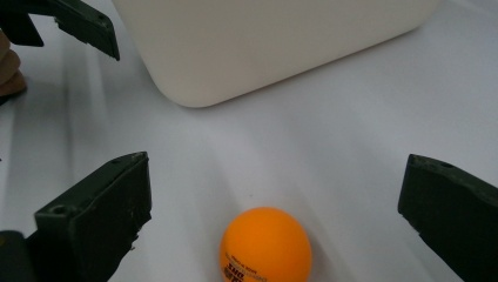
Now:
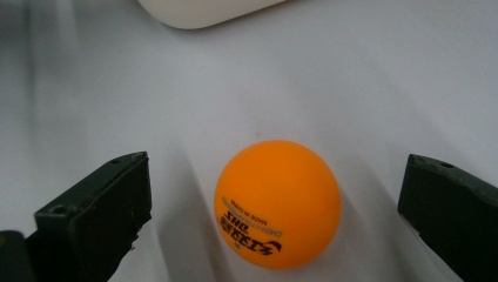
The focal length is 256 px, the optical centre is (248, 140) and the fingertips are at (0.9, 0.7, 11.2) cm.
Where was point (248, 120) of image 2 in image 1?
[245, 183]
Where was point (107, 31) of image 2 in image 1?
[130, 107]
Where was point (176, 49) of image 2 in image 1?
[186, 124]
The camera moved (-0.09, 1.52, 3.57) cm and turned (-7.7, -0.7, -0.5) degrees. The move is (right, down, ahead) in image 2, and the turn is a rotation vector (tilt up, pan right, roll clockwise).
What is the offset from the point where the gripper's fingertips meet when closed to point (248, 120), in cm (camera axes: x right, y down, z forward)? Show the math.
In image 1: (245, 183)
Lens distortion: small
With the camera's turn undone = (245, 183) rotated by (7.7, 0.7, 0.5) degrees = (248, 148)
Disparity in y = 148 - 120 = 28 px
Pixels from centre = 148 - 140 = 8 px
Depth = (focal length * move down - pixels from centre * move ahead) / disparity = (256 * 1.52 - 8 * 3.57) / 28 = (389.12 - 28.56) / 28 = 360.56 / 28 = 12.9 cm
Right of the camera = (x - centre x) * depth / focal length = (248 - 248) * 12.9 / 256 = 0.0 cm
Down from the camera = (y - centre y) * depth / focal length = (120 - 140) * 12.9 / 256 = -1.0 cm
Offset = (right, down, depth) - fingertips = (0.0, -1.0, 12.9) - (0.9, 0.7, 11.2) = (-0.9, -1.7, 1.7) cm
Between the fingers? no
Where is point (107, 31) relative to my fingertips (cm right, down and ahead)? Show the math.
In image 1: (130, 107)
Lens distortion: small
With the camera's turn undone = (130, 107) rotated by (7.7, 0.7, 0.5) degrees = (131, 70)
Disparity in y = 70 - 31 = 39 px
Pixels from centre = 70 - 140 = -70 px
Depth = (focal length * move down - pixels from centre * move ahead) / disparity = (256 * 1.52 - (-70) * 3.57) / 39 = (389.12 - (-249.9)) / 39 = 639.02 / 39 = 16.4 cm
Right of the camera = (x - centre x) * depth / focal length = (107 - 248) * 16.4 / 256 = -9.0 cm
Down from the camera = (y - centre y) * depth / focal length = (31 - 140) * 16.4 / 256 = -7.0 cm
Offset = (right, down, depth) - fingertips = (-9.0, -7.0, 16.4) - (0.9, 0.7, 11.2) = (-9.9, -7.7, 5.2) cm
Between the fingers? no
